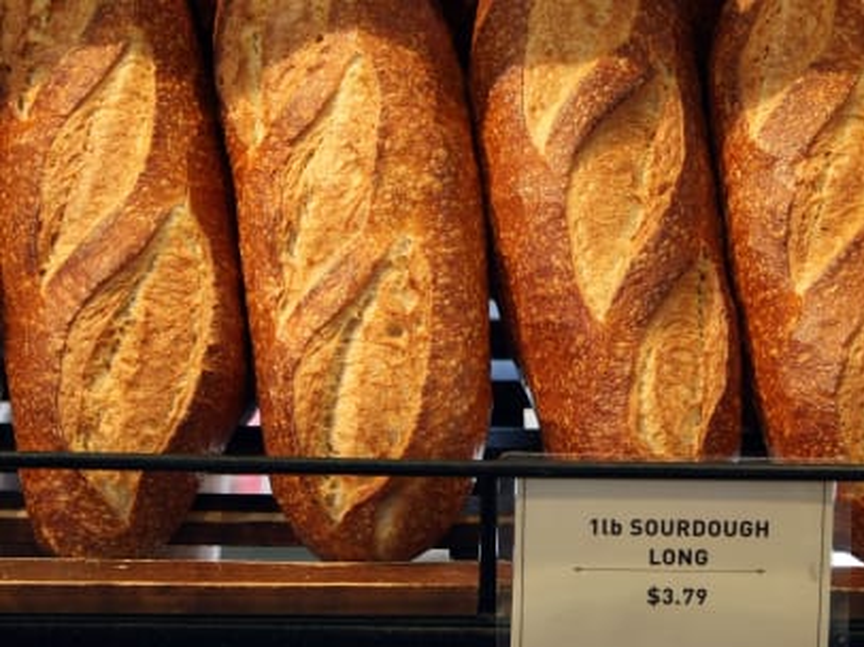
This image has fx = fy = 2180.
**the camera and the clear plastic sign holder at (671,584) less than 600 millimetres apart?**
no

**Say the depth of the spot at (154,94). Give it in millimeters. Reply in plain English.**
865 millimetres or so.

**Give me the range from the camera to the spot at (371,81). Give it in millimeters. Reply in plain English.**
That's 855 millimetres.

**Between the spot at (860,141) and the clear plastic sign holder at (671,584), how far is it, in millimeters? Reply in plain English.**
Best guess: 212 millimetres.

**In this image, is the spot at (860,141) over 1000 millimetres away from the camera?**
no

